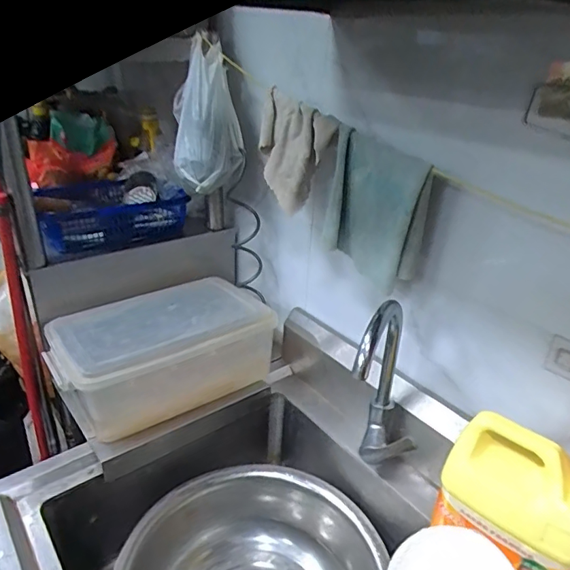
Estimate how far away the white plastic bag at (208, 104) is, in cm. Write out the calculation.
Edge pixels: (207, 35), (206, 195)
Physical size: about 34.0 cm
Apparent size = sqrt((207 - 206)^2 + (195 - 35)^2) = 160 px
Focal length: about 480 px
Depth = focal length * physical size / apparent size = 480 * 34.0 / 160 = 102.0 cm
